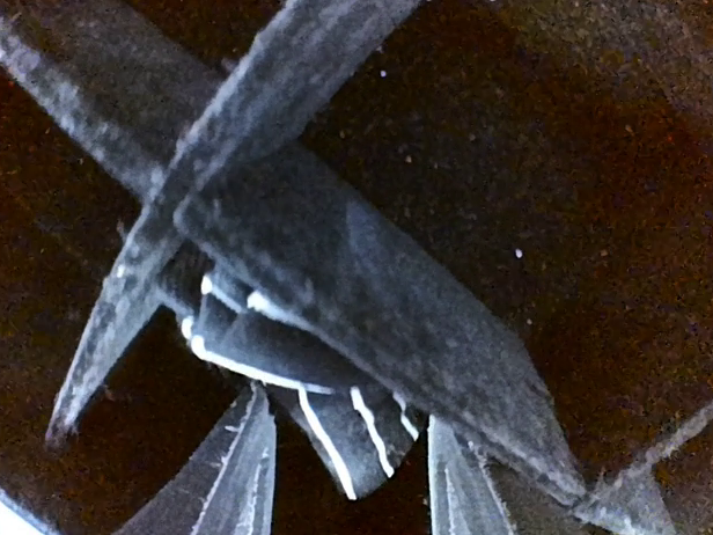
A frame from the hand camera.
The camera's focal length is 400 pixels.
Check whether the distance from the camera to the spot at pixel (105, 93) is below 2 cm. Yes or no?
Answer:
no
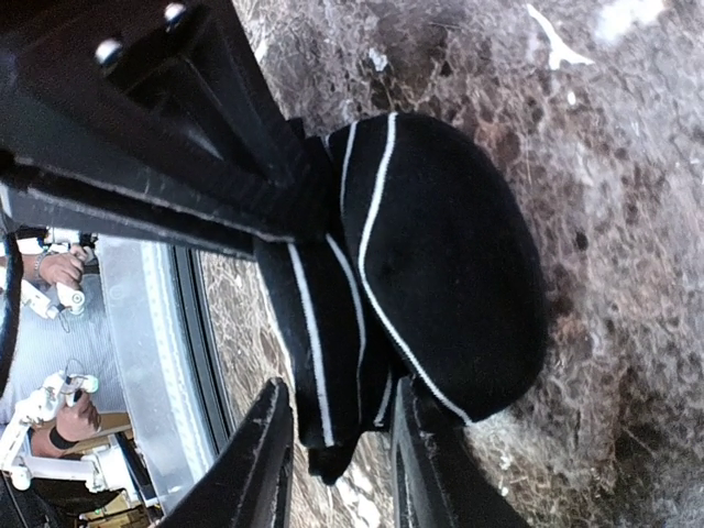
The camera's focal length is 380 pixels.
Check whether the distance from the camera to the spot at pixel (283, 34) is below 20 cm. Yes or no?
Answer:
yes
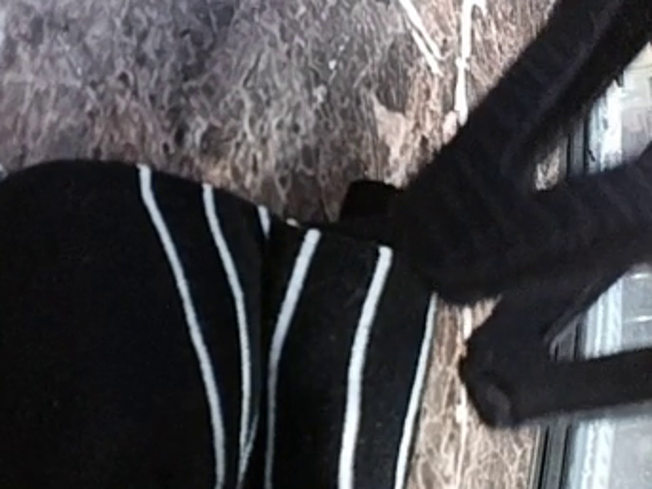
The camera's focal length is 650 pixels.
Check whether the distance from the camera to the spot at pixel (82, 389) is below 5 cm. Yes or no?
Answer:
no
